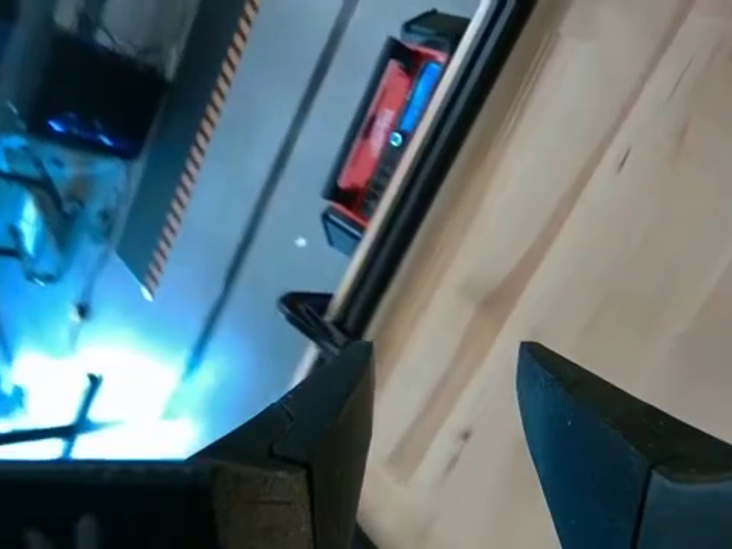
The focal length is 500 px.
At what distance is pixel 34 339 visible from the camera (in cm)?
335.5

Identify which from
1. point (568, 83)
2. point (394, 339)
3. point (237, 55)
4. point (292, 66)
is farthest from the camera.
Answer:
point (237, 55)

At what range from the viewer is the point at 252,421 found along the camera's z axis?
0.229 feet

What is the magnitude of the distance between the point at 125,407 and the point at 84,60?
5.338ft

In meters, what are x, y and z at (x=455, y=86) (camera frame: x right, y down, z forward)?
(0.062, -0.130, 0.338)

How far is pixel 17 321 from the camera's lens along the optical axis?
3.600m

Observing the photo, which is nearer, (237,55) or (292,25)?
(292,25)

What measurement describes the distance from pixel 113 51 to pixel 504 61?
2.580m

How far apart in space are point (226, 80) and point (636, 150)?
2.218 meters

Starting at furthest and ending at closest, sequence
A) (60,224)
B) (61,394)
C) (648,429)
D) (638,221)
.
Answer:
(60,224) > (61,394) > (638,221) > (648,429)

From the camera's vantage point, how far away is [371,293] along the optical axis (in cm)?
37.4

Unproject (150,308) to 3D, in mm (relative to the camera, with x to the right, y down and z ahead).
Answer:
(-1014, 163, 2420)

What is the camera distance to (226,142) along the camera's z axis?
84.61 inches

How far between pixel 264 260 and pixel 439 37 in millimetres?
1159

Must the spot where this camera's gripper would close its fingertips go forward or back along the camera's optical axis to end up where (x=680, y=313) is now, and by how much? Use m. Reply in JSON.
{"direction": "forward", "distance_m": 0.139}

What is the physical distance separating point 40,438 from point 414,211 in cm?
306.1

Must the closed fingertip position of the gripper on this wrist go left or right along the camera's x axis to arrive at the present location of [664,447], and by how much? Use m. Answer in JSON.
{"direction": "right", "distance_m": 0.018}

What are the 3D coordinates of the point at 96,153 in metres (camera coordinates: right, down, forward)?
(-1.321, -0.599, 2.545)

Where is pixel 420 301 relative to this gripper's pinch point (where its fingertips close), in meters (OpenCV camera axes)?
(0.021, -0.001, 0.252)

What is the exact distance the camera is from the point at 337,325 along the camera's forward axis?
38.3 cm

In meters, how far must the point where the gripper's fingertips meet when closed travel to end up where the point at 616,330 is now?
0.202

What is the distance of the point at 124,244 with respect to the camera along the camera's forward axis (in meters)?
2.662

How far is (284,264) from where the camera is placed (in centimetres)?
181.0

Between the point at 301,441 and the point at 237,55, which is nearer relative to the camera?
the point at 301,441

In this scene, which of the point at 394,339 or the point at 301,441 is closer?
the point at 301,441

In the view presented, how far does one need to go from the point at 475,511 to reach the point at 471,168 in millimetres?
230

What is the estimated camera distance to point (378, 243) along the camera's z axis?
0.369 meters
